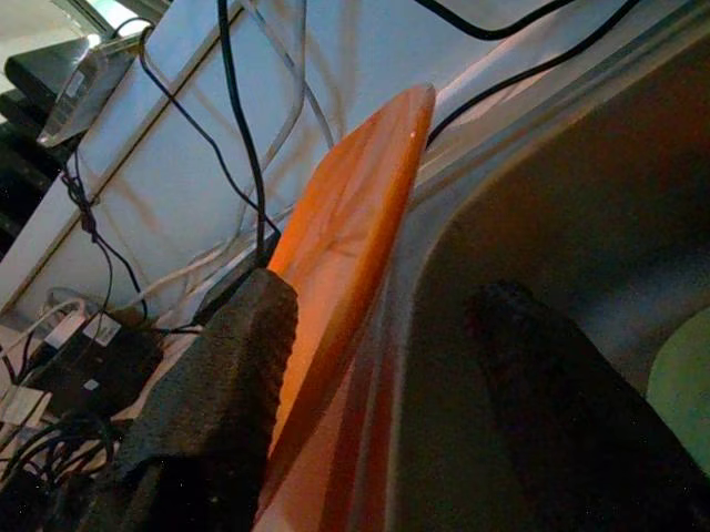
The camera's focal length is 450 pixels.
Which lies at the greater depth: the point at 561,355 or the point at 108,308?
point at 108,308

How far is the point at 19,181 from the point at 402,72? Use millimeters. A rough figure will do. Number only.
520

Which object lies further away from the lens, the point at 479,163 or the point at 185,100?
point at 185,100

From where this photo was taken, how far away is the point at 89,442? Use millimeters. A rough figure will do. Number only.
526

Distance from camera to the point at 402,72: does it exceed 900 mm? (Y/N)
N

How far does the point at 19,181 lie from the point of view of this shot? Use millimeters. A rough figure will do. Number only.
573

